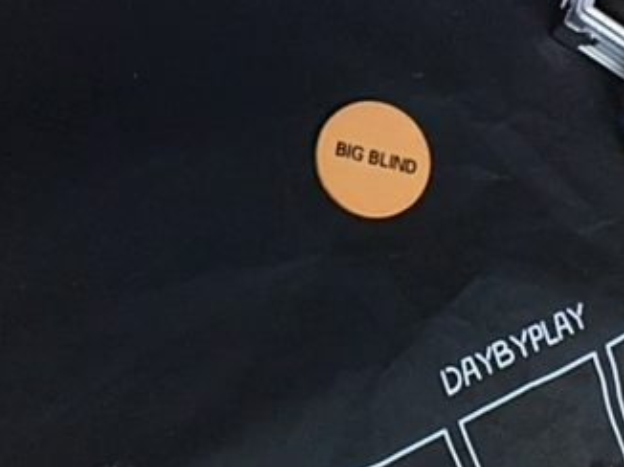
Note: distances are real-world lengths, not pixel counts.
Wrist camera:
What's the as-the-crow-flies distance from pixel [259, 41] to pixel [523, 157]?
5.0 inches.

What's the distance between pixel [510, 450] and pixel [335, 356]?
3.4 inches.

distance from camera to pixel [259, 41]?
10.3 inches.

Does pixel [523, 157] lie beyond 19 inches of the camera?
No.

Find the depth of pixel [335, 356].
9.9 inches.

